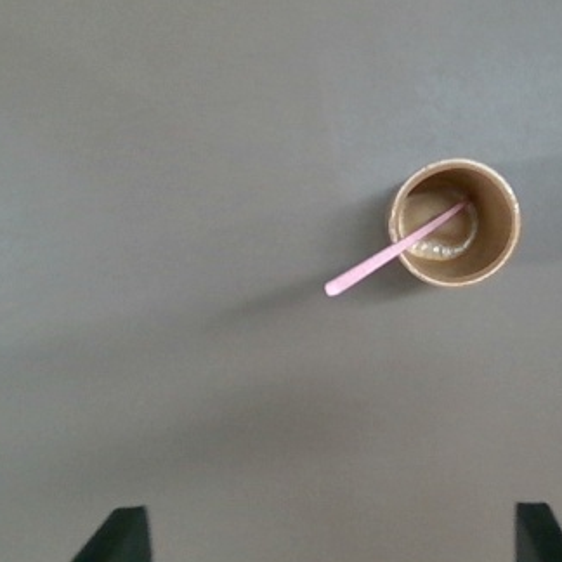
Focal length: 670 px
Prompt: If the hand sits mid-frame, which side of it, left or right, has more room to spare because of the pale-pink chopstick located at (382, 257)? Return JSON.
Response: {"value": "left"}

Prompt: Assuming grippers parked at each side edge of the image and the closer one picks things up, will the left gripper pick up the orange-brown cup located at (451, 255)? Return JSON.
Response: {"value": "no"}

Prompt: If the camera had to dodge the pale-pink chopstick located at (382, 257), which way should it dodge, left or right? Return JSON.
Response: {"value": "left"}

